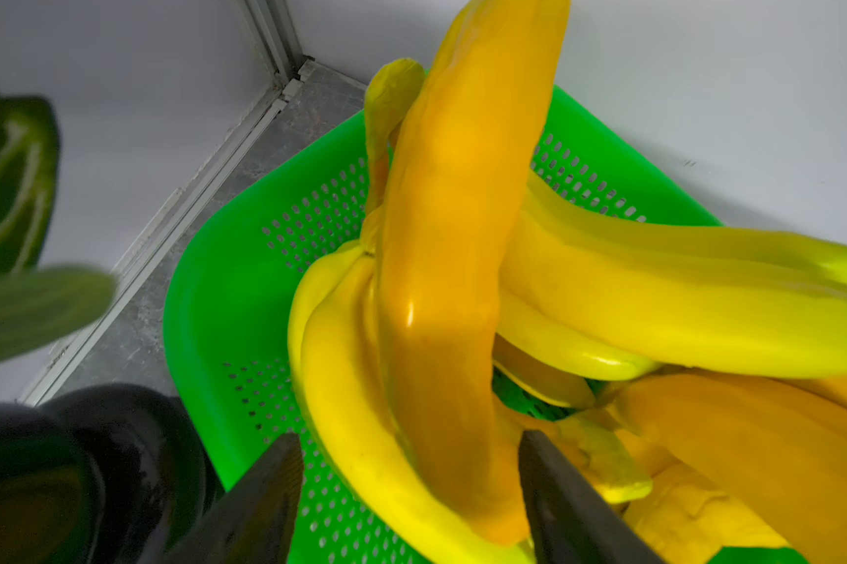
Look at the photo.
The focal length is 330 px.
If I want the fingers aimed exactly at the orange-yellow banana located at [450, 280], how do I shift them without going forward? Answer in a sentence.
Move 1.2 cm to the right and 4.5 cm up to align with the orange-yellow banana located at [450, 280].
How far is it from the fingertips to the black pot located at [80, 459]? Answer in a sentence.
The fingertips are 12.5 cm from the black pot located at [80, 459].
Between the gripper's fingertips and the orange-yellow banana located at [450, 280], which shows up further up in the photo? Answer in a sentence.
In the photo, the orange-yellow banana located at [450, 280] appears further up.
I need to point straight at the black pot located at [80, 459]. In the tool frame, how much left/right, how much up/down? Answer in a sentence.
The sideways and vertical offset from the gripper's axis to the black pot located at [80, 459] is 12.1 cm to the left and 2.9 cm down.
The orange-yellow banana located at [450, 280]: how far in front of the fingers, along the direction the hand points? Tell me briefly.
Roughly 1.5 cm.
